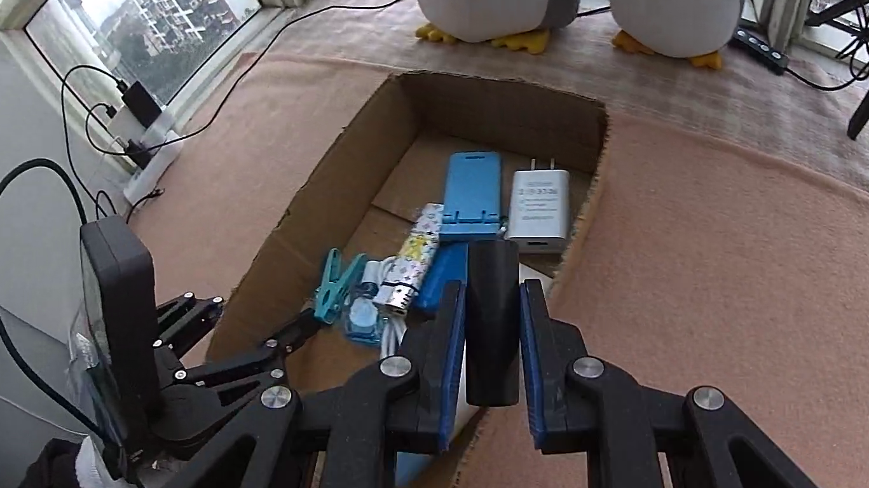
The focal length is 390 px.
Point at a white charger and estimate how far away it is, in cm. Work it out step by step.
Location: (540, 215)
Edge pixels: (534, 252), (545, 169)
Size in the image = √((545 - 534)² + (252 - 169)²) = 84 px
Actual size ≈ 5.1 cm
Depth = focal length × actual size / size in the image = 390 × 5.1 / 84 = 23.7 cm
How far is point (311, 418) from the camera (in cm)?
6.5
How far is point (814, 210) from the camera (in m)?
0.211
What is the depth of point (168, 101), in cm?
47.5
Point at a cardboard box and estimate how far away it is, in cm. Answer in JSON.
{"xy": [360, 200], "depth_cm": 28.2}
